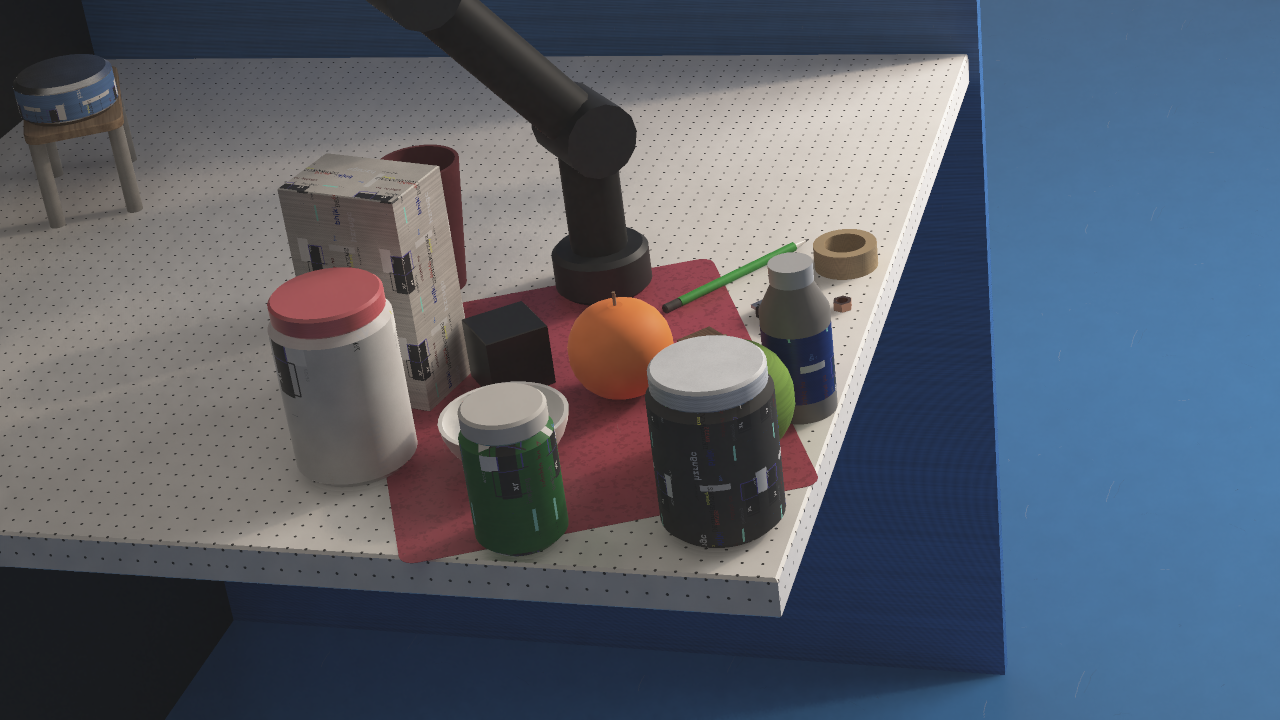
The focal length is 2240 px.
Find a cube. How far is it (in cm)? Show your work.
Pixel: (508, 346)
Opposite edges: (467, 354), (549, 340)
Span in pixels = sqrt((549 - 467)^2 + (354 - 340)^2) = 83 px
Actual span: about 6.1 cm
Depth = focal length * actual span / span in pixels = 2240 * 6.1 / 83 = 164.6 cm
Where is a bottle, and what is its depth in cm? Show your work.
Pixel: (800, 334)
Opposite edges: (789, 252), (804, 423)
Span in pixels = sqrt((804 - 789)^2 + (423 - 252)^2) = 172 px
Actual span: about 11.8 cm
Depth = focal length * actual span / span in pixels = 2240 * 11.8 / 172 = 153.7 cm
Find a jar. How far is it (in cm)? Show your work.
Pixel: (341, 377)
Opposite edges: (320, 270), (362, 484)
Span in pixels = sqrt((362 - 320)^2 + (484 - 270)^2) = 218 px
Actual span: about 14.6 cm
Depth = focal length * actual span / span in pixels = 2240 * 14.6 / 218 = 150.0 cm
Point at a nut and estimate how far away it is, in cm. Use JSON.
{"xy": [842, 304], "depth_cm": 165.0}
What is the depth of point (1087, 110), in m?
3.664
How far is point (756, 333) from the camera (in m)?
1.641
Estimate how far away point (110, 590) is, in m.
2.378
